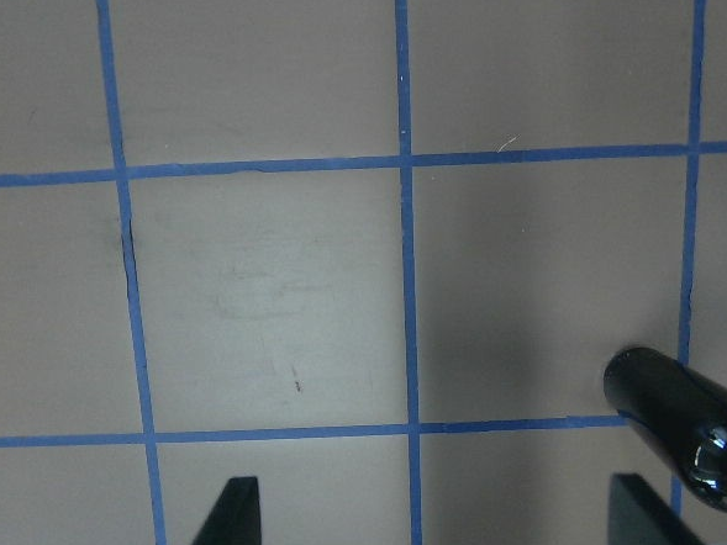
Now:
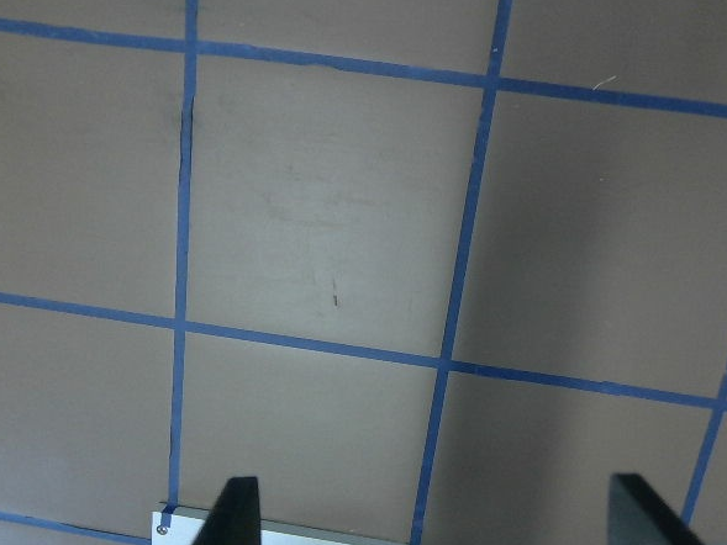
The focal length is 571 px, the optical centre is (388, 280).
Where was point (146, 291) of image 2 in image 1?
[111, 411]
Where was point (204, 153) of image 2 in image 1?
[148, 269]
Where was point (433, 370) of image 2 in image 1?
[404, 436]
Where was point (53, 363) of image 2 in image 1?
[28, 499]
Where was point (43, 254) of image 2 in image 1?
[4, 393]
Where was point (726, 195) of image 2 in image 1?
[638, 225]
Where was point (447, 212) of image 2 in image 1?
[388, 285]
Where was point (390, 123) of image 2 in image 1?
[320, 213]
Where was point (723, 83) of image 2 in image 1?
[612, 127]
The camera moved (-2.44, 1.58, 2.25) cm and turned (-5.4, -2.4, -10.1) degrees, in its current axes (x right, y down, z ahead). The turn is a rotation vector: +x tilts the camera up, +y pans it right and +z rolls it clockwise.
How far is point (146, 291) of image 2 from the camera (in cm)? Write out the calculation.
Same point in image 1: (111, 411)
Lens distortion: small
Corrected for the turn = (111, 411) rotated by (5.4, 2.4, 10.1) degrees = (130, 307)
Parallax in x = 130 − 146 = -16 px
Pixels from centre = 130 − 388 = -258 px
Depth = (focal length × move right − pixels from centre × move ahead) / parallax = (571 × (-2.44) − (-258) × 2.25) / (-16) = (-1393.24 − (-580.5)) / (-16) = -812.74 / (-16) = 50.8 cm
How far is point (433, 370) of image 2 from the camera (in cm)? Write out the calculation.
Same point in image 1: (404, 436)
Lens distortion: small
Corrected for the turn = (404, 436) rotated by (5.4, 2.4, 10.1) degrees = (405, 382)
Parallax in x = 405 − 433 = -28 px
Pixels from centre = 405 − 388 = 17 px
Depth = (focal length × move right − pixels from centre × move ahead) / parallax = (571 × (-2.44) − 17 × 2.25) / (-28) = (-1393.24 − 38.25) / (-28) = -1431.49 / (-28) = 51.1 cm
